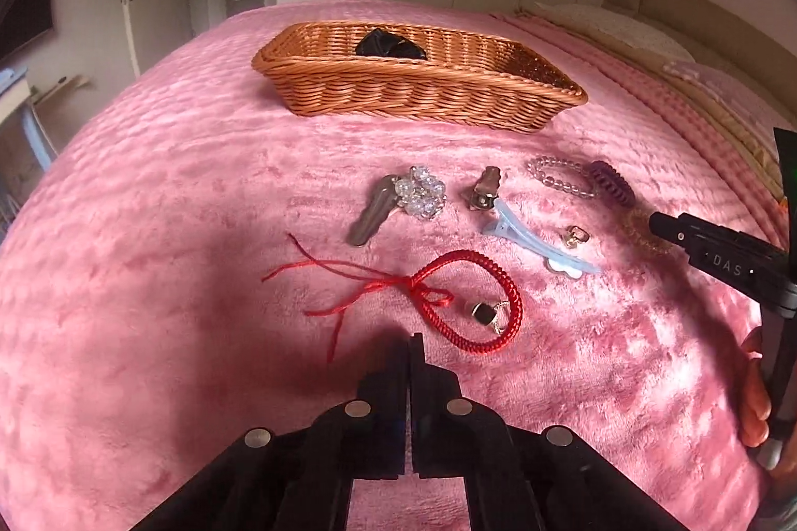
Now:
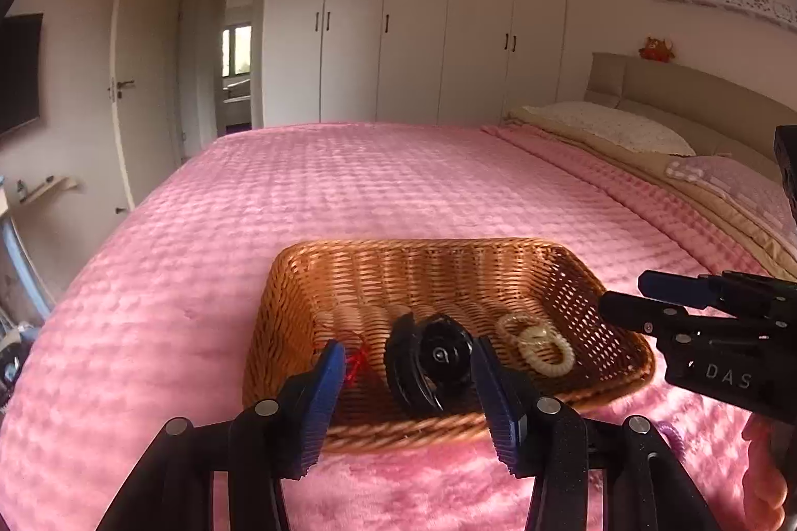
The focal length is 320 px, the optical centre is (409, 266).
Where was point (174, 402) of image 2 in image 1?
[188, 117]
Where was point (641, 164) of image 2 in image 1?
[640, 59]
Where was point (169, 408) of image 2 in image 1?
[183, 120]
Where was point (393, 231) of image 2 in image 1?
hidden
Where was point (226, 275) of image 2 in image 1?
[244, 64]
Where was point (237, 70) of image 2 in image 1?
out of view
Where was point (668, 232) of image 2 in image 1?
[654, 107]
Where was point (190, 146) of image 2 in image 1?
hidden
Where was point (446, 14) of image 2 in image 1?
out of view
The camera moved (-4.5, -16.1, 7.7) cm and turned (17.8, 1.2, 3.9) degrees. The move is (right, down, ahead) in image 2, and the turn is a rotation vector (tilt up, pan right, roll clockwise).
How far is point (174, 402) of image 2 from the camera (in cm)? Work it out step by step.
Same point in image 1: (188, 117)
Lens distortion: too large to triangulate
Estimated depth ~ 18.2 cm
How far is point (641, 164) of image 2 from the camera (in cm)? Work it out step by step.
Same point in image 1: (640, 59)
Lens distortion: too large to triangulate
Estimated depth ~ 77.5 cm
